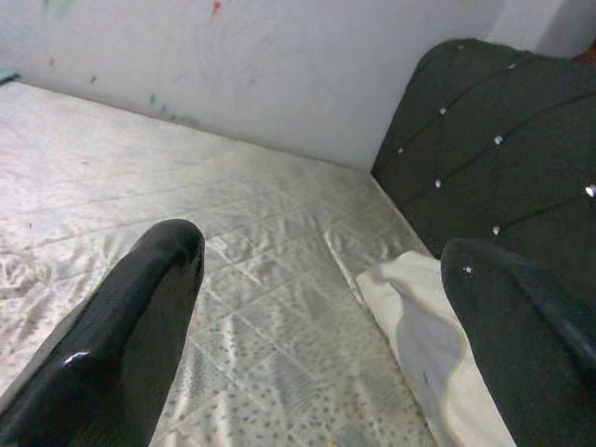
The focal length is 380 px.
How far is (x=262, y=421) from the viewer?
0.486 meters

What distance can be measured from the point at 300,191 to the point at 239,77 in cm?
45.7

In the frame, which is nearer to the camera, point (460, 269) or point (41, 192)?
point (460, 269)

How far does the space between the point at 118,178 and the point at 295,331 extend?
548 mm

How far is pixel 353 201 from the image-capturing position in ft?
3.905

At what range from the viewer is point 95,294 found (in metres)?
0.070

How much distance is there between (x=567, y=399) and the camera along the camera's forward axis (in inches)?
2.44

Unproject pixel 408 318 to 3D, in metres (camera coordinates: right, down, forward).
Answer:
(0.177, 0.161, 0.628)

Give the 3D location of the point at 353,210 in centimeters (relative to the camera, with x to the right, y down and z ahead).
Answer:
(15.4, -3.4, 113.1)

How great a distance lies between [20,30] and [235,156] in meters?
0.715

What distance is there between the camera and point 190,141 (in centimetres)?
118.4

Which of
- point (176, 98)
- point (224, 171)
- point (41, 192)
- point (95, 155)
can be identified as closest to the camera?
point (41, 192)

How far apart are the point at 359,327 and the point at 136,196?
0.547 metres

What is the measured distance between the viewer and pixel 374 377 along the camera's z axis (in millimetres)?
619

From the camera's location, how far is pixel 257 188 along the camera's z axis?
105.4 centimetres

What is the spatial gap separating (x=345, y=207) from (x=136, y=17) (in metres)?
0.851

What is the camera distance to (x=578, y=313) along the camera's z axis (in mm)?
65

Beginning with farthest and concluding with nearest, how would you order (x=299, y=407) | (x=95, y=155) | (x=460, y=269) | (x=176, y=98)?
(x=176, y=98) → (x=95, y=155) → (x=299, y=407) → (x=460, y=269)

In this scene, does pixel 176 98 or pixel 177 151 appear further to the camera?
pixel 176 98

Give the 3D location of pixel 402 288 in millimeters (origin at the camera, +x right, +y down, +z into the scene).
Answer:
(180, 118, 672)

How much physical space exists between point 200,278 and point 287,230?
0.818 m

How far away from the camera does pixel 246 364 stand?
1.809ft

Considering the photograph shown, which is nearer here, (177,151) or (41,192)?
(41,192)
